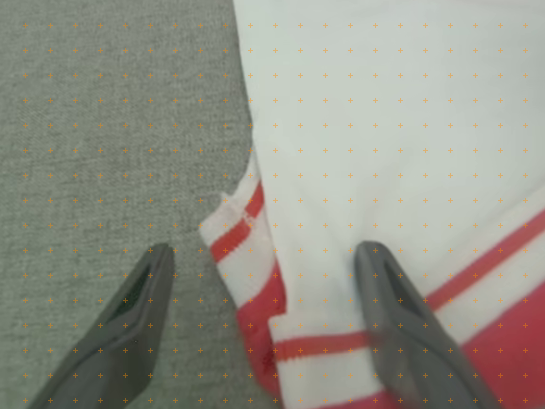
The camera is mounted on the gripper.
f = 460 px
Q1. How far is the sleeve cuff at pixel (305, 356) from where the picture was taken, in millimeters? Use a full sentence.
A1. In this image, the depth of the sleeve cuff at pixel (305, 356) is roughly 95 mm.

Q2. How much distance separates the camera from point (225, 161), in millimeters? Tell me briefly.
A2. In camera coordinates, point (225, 161) has a depth of 131 mm.

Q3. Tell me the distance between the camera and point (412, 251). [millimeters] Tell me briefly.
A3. The camera is separated from point (412, 251) by 109 mm.

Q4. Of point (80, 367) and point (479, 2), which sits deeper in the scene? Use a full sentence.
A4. As for point (80, 367) and point (479, 2), the farther away is point (479, 2).

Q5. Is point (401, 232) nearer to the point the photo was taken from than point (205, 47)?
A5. yes

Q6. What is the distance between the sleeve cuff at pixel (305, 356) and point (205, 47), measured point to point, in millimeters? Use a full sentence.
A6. The vector from the sleeve cuff at pixel (305, 356) to point (205, 47) has a length of 115 mm.

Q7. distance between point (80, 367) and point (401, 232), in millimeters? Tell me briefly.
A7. From point (80, 367) to point (401, 232) it is 77 mm.

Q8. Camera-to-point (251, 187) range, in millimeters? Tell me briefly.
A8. The depth of point (251, 187) is 122 mm.

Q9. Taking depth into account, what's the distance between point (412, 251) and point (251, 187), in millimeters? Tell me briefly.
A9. As the crow flies, point (412, 251) to point (251, 187) is 43 mm.

